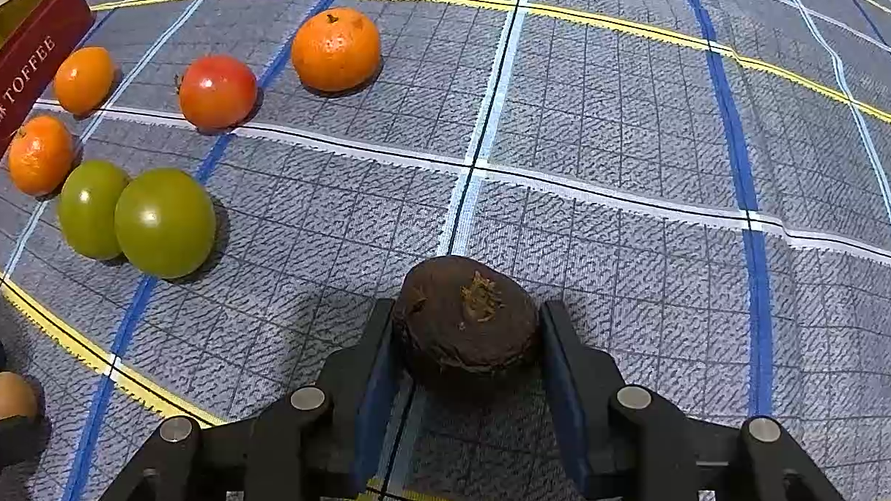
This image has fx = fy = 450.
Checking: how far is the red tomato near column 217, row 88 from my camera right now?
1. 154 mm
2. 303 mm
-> 1. 154 mm
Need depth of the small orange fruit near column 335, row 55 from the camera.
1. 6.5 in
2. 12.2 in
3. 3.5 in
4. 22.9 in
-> 1. 6.5 in
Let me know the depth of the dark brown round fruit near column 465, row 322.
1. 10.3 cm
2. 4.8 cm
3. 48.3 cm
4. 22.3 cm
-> 1. 10.3 cm
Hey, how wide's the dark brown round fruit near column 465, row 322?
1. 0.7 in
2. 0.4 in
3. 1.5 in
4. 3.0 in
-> 3. 1.5 in
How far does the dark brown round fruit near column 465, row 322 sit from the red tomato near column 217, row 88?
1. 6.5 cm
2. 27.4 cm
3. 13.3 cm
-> 3. 13.3 cm
